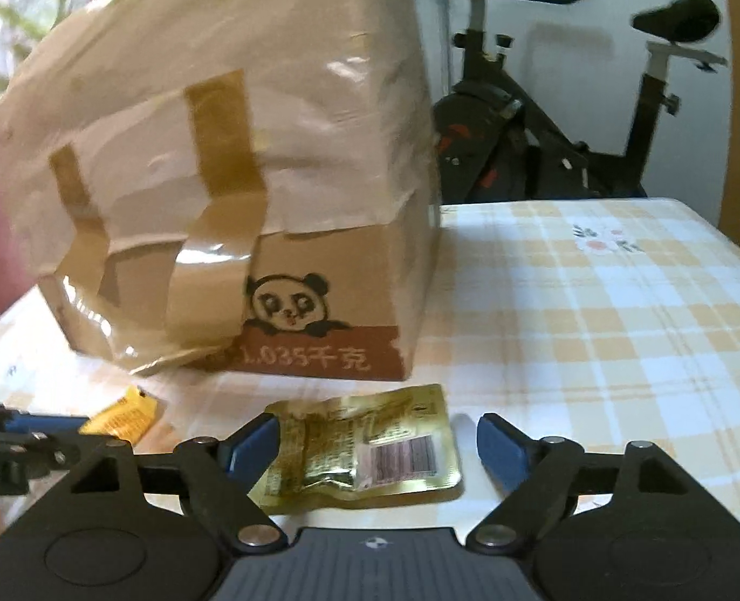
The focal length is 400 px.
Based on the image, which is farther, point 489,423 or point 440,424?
point 440,424

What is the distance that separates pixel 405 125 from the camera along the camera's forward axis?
16.9cm

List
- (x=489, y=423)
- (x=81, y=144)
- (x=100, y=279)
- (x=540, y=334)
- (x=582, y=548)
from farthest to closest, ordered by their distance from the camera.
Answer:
(x=540, y=334)
(x=100, y=279)
(x=81, y=144)
(x=489, y=423)
(x=582, y=548)

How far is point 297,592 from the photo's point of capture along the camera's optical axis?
4.2 centimetres

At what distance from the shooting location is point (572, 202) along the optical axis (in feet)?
1.217

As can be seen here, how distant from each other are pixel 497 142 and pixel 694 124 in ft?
1.989

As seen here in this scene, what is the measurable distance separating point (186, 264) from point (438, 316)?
0.152 meters

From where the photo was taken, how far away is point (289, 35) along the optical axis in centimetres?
11.5

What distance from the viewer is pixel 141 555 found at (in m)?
0.044

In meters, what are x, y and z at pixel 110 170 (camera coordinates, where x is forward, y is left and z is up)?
(0.158, 0.125, 0.064)

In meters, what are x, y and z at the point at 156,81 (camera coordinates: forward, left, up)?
(0.129, 0.087, 0.090)

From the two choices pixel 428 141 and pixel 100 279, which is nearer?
pixel 100 279

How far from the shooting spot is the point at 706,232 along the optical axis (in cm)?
28.1

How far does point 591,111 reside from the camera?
3.351 feet

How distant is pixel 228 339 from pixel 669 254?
12.60 inches

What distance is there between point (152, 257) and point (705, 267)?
0.377 meters

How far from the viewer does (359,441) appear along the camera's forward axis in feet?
0.524

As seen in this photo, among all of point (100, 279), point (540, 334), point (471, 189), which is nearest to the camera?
point (100, 279)

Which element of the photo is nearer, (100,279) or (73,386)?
(100,279)

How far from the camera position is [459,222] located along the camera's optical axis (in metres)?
0.355

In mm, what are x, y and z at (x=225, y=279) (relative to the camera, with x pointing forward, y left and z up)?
(134, 50, 8)

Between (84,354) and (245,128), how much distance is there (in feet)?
0.826

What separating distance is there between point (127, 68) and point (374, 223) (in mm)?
127
